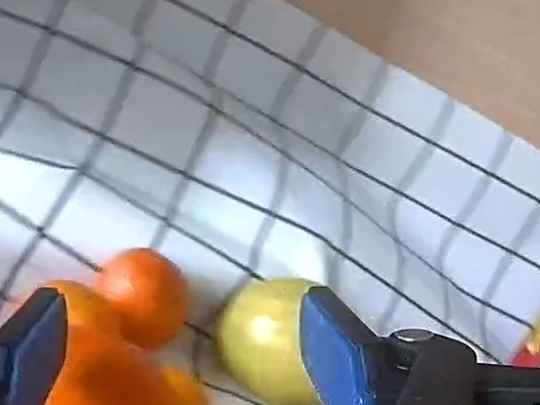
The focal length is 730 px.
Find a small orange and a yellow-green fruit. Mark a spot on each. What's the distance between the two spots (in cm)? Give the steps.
Small orange: pixel (142, 285), depth: about 30.4 cm
Yellow-green fruit: pixel (256, 329), depth: about 31.5 cm
Gap in the image plane: about 5.5 cm
Depth gap = 31.5 - 30.4 = 1.1 cm
Straight-line distance = sqrt(gap in the image plane^2 + depth gap^2) = sqrt(5.5^2 + 1.1^2) = 5.6 cm
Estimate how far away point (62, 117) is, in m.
0.38
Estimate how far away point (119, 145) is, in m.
0.38
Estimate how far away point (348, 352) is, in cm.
10.5
